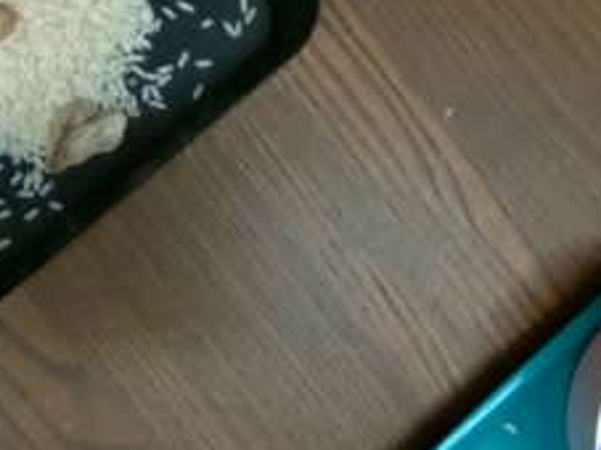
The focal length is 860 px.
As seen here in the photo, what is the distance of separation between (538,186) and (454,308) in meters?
0.057

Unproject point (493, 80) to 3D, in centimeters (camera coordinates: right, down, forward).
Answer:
(7.3, -5.5, 33.5)

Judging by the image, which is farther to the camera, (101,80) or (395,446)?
(395,446)

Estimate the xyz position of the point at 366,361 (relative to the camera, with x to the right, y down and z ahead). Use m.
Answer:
(0.023, 0.050, 0.334)

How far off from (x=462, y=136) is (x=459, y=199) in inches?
0.95

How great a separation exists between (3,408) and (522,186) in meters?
0.210

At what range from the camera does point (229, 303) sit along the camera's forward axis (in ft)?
1.059

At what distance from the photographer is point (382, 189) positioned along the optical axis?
1.083ft

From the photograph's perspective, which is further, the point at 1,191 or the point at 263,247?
the point at 263,247

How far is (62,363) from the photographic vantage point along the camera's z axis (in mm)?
313

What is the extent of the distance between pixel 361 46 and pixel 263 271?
9.2 centimetres

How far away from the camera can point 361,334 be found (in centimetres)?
33.3

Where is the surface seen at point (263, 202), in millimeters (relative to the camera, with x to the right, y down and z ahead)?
(-15, -9, 322)

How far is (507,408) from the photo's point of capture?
0.340m

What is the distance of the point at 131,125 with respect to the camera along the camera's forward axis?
30.7 centimetres

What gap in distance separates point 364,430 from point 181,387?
7.0cm

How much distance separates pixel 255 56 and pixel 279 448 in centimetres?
14.5

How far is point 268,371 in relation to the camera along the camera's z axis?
327 mm

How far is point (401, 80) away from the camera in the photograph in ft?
1.078

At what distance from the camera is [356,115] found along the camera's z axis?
0.326m
